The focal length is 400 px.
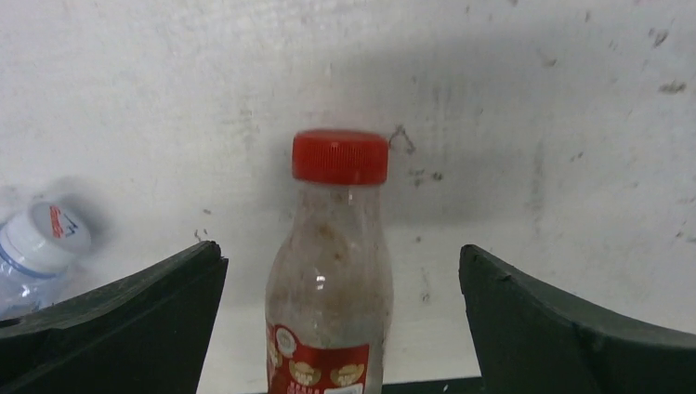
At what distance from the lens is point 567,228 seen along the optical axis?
200 millimetres

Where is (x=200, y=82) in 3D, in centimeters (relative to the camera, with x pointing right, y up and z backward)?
(-6.7, 5.2, -18.3)

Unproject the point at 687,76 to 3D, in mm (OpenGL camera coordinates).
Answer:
(149, 53, -174)

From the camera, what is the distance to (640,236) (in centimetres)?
20.0

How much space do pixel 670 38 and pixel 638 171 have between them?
2.31 inches

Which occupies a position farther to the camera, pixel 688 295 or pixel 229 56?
pixel 688 295

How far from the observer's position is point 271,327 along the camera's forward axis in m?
0.177

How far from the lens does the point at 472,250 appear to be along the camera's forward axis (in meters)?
0.138

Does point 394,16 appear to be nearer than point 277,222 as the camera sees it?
Yes

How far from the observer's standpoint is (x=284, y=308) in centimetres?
17.0

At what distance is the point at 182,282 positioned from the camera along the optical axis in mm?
114

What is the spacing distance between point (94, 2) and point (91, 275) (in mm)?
139

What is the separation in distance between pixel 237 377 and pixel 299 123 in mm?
160

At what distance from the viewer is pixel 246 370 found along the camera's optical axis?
23.9 centimetres

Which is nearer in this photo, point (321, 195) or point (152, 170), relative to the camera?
point (321, 195)

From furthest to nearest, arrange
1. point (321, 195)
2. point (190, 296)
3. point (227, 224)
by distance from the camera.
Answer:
point (227, 224) > point (321, 195) > point (190, 296)

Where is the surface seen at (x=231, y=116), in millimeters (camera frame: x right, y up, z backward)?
(-54, 37, -188)

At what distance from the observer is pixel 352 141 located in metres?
0.152

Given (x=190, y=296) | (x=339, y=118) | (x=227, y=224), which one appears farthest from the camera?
(x=227, y=224)

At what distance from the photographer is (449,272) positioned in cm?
21.1

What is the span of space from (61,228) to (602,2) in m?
0.260

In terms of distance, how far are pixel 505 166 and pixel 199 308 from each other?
14.7 cm

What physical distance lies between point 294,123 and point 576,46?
0.128 meters
